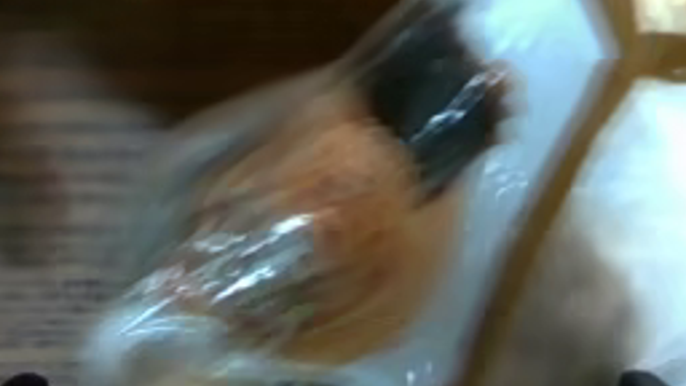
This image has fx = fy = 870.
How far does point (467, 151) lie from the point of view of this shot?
That's 9.1 cm.
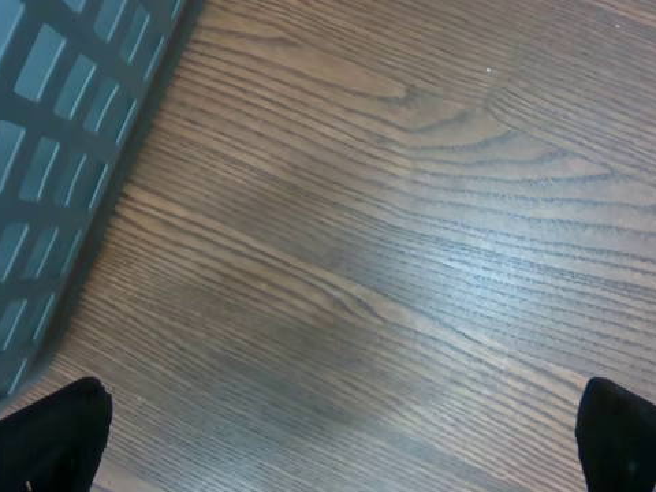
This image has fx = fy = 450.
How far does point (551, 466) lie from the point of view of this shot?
That's 25.2 cm.
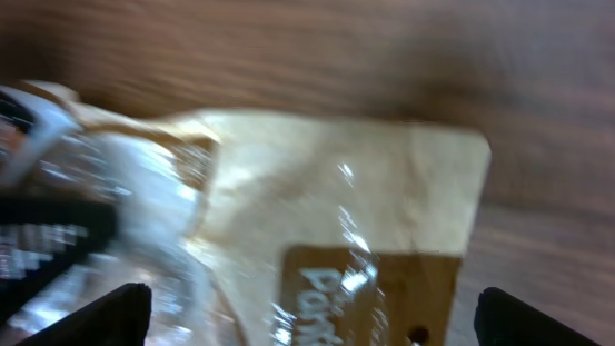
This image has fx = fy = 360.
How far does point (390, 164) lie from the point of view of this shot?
That's 13.2 cm.
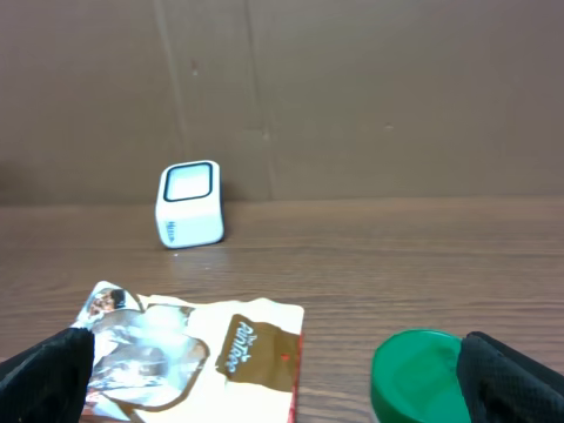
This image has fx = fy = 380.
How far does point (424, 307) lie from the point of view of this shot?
That's 37.5 cm.
